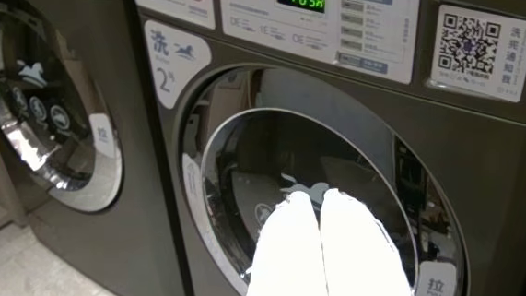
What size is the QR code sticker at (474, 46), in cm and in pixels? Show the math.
Real span ≈ 6.0 cm
Opposite edges: (439, 40), (496, 51)
Span in the image = √((496 − 439)² + (51 − 40)²) = 58 px
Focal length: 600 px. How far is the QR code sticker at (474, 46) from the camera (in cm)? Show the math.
Distance from the camera = focal length × real span / span in the image = 600 × 6.0 / 58 = 62.1 cm
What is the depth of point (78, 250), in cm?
165.6
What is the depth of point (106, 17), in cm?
102.3
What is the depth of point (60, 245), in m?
1.730
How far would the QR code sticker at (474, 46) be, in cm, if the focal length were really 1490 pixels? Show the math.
Distance from the camera = focal length × real span / span in the image = 1490 × 6.0 / 58 = 154.1 cm
